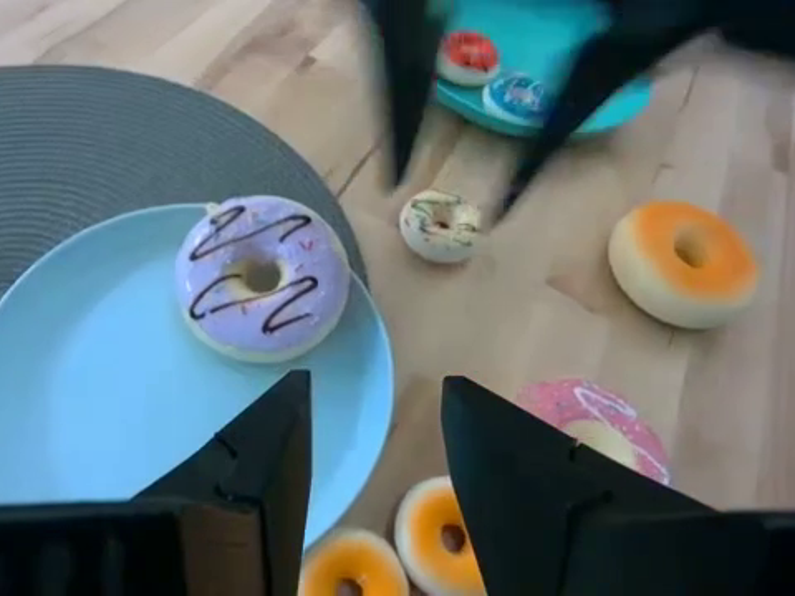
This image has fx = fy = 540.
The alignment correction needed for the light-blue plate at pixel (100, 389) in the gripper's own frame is 13 cm left and 7 cm down.
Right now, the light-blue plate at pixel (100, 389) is 20 cm from the gripper tips.
